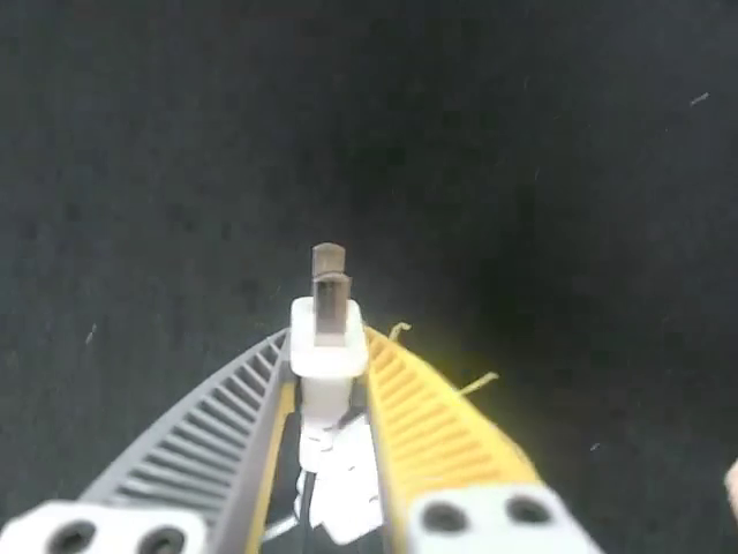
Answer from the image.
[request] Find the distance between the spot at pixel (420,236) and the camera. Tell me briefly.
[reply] The camera is separated from the spot at pixel (420,236) by 20 centimetres.
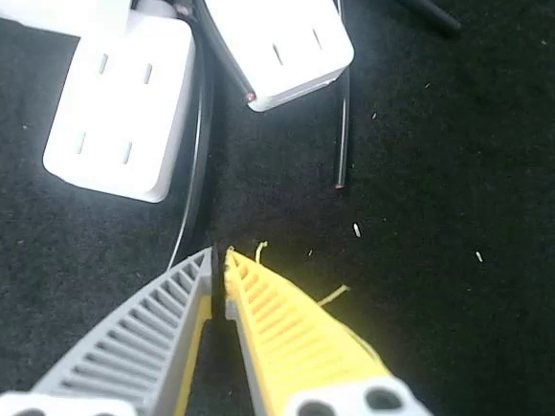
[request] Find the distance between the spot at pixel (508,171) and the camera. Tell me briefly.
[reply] The camera is separated from the spot at pixel (508,171) by 16 centimetres.
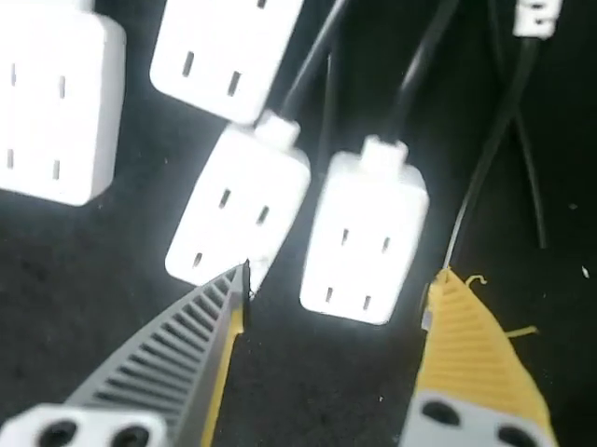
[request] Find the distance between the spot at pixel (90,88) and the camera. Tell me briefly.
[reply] The camera is separated from the spot at pixel (90,88) by 11 centimetres.
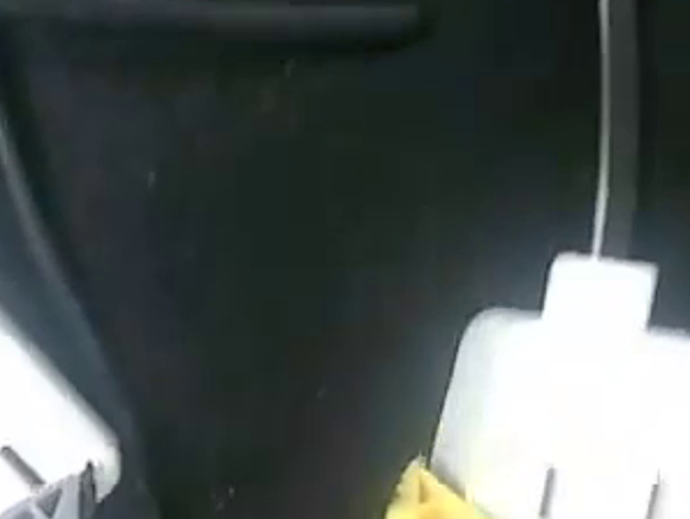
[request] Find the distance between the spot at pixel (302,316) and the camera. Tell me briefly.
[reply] The camera is separated from the spot at pixel (302,316) by 14 centimetres.
